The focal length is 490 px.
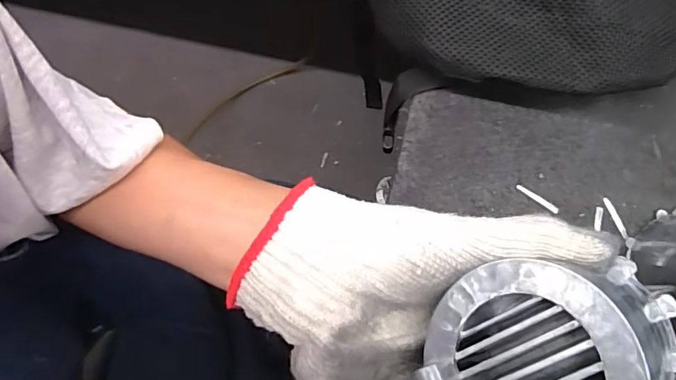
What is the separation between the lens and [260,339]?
1.574 feet

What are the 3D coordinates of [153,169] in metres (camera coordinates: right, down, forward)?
(-0.103, -0.012, 0.289)

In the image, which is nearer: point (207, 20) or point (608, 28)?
point (608, 28)

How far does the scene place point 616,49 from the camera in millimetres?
324

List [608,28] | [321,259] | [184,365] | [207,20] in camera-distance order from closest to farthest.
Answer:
[321,259]
[608,28]
[184,365]
[207,20]

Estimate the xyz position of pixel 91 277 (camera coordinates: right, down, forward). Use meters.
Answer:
(-0.188, 0.067, 0.406)

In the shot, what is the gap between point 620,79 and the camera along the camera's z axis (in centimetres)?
32.5

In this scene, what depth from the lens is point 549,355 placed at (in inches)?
7.28

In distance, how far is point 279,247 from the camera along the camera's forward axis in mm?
222

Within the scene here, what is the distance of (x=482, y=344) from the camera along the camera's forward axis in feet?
0.663

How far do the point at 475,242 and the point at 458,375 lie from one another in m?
0.056

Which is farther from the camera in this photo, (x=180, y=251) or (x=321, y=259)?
(x=180, y=251)

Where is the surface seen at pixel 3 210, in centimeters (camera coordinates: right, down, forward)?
(-17.4, 1.0, 28.0)

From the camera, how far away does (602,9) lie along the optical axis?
1.056 feet

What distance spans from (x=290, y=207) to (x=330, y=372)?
0.073 metres

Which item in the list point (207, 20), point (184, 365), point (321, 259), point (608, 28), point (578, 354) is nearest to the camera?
point (578, 354)

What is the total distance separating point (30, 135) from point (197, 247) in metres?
0.098

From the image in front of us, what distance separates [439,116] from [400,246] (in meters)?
0.203

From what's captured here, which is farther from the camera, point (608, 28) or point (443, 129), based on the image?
point (443, 129)

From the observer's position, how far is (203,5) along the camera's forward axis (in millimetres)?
1354

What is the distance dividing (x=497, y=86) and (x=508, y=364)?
0.253 meters

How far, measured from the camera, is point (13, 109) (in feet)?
0.806

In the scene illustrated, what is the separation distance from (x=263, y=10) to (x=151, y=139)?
44.57 inches
